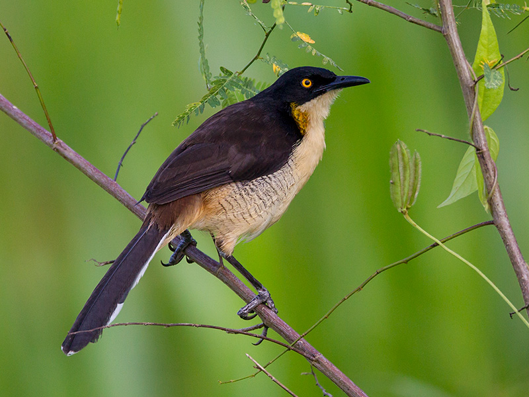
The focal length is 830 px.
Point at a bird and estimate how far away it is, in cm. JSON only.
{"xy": [225, 185], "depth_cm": 49.8}
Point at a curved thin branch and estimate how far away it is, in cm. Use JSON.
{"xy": [201, 325], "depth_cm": 39.1}
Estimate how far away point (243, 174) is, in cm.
49.5
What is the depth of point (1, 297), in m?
0.508
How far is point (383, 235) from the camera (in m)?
0.492
